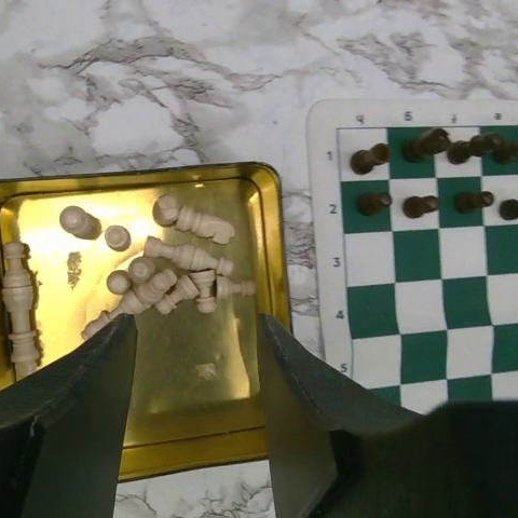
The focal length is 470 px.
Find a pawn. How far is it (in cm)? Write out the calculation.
Position in the image: (418, 205)
Endpoints: (402, 208), (437, 206)
Span in pixels = sqrt((437 - 402)^2 + (208 - 206)^2) = 35 px
Actual span: about 2.5 cm
Depth = focal length * actual span / span in pixels = 470 * 2.5 / 35 = 33.6 cm
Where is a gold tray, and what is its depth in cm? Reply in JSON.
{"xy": [195, 418], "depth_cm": 31.0}
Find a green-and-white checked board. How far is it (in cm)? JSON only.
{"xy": [481, 307], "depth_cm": 34.3}
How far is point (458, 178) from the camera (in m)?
0.341
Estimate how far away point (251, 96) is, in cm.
32.0
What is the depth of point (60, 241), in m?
0.297
